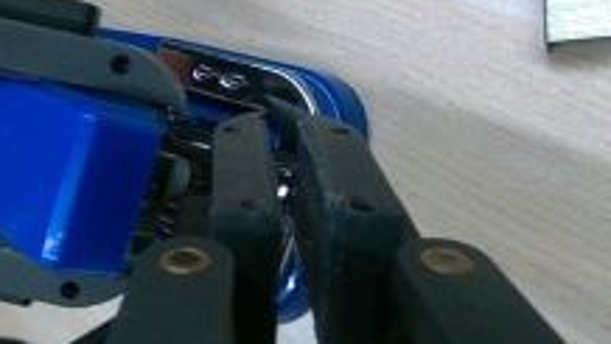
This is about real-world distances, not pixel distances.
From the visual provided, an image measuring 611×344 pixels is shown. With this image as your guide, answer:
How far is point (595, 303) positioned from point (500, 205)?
2.3 centimetres

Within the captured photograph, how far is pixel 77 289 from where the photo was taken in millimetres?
88

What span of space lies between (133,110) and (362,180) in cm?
3.1

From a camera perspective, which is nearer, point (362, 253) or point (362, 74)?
point (362, 253)

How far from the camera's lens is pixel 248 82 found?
0.418 ft

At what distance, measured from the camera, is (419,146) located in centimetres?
13.1

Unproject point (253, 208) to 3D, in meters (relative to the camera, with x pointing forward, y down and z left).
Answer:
(0.073, 0.004, 0.006)

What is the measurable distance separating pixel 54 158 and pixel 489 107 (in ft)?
0.284

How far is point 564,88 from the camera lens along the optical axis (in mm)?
121

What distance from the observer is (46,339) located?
16.7 centimetres

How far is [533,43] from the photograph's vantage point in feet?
0.407

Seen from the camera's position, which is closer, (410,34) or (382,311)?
(382,311)

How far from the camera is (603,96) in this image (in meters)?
0.119

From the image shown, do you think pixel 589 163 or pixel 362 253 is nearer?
pixel 362 253

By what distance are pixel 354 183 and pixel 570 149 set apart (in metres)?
0.060

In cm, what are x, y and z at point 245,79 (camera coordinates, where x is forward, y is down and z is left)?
(12.7, -2.0, 1.3)

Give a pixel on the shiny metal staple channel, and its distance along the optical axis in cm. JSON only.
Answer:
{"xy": [239, 79], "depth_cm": 12.7}

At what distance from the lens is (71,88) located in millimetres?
81
